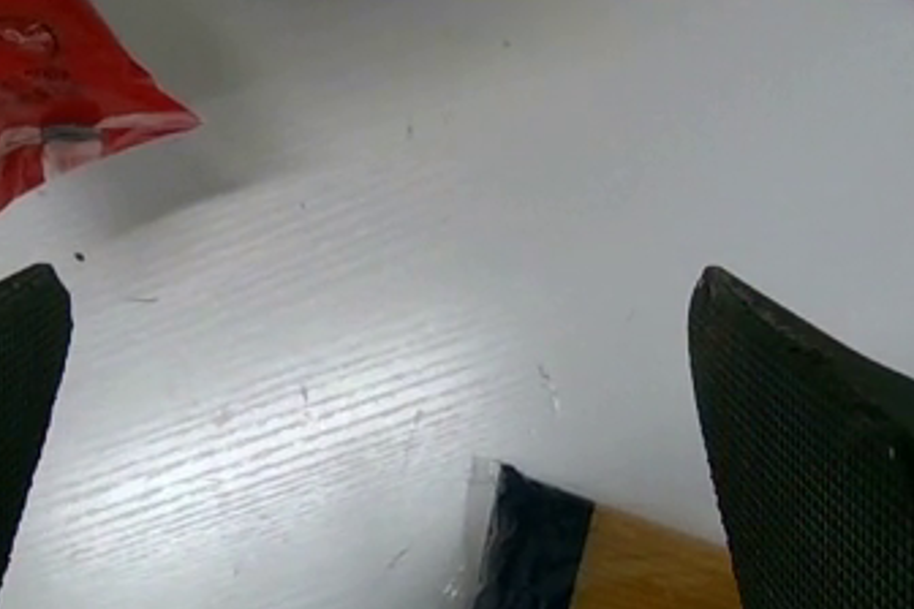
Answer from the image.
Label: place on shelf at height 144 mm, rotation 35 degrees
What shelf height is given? 144 mm
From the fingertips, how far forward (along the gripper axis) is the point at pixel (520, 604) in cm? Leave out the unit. 2.7
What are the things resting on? A shiny white surface
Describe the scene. A glossy white surface with small specks and scratches reflects a bright light. A red plastic packet is at the top left, and an item with dark and orange-brown sections and a clear plastic edge is at the bottom. Two dark, textured gripper fingers reach in from the left and right.
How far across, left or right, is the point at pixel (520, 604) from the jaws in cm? right by 4.0
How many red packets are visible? One
